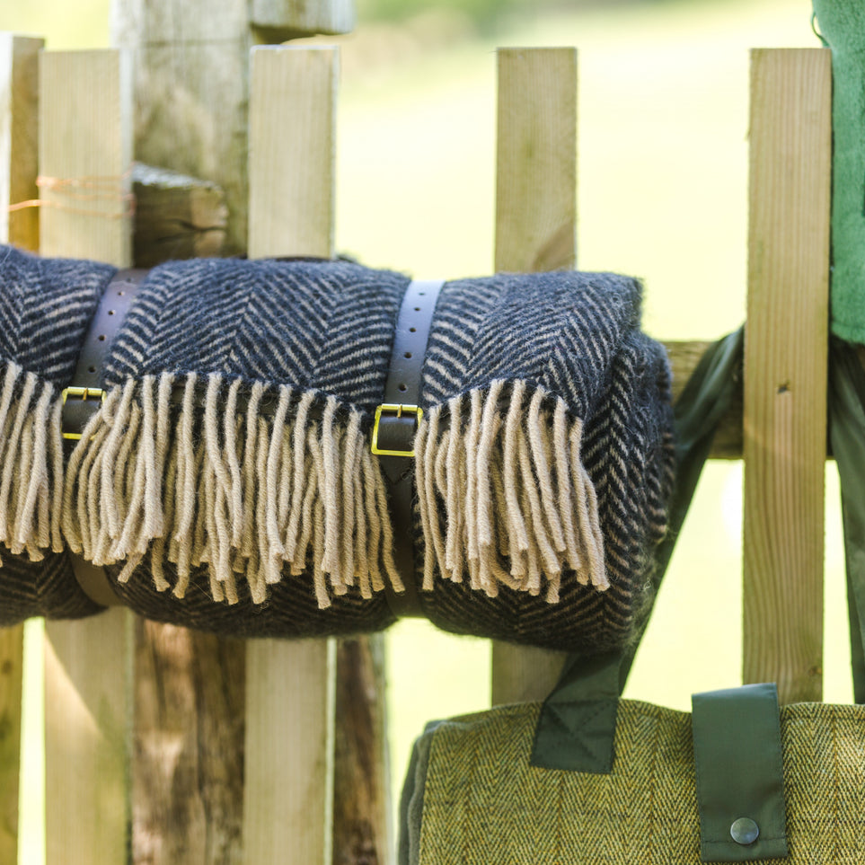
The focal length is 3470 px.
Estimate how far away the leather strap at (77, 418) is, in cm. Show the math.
Endpoints: (121, 269), (96, 603)
Real size: about 18.6 cm
Size in the image = sqrt((121 - 96)^2 + (603 - 269)^2) = 335 px
Depth = focal length * real size / size in the image = 3470 * 18.6 / 335 = 192.7 cm
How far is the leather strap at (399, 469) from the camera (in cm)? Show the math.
Endpoints: (414, 281), (393, 612)
Real size: about 18.0 cm
Size in the image = sqrt((414 - 393)^2 + (612 - 281)^2) = 332 px
Depth = focal length * real size / size in the image = 3470 * 18.0 / 332 = 188.1 cm
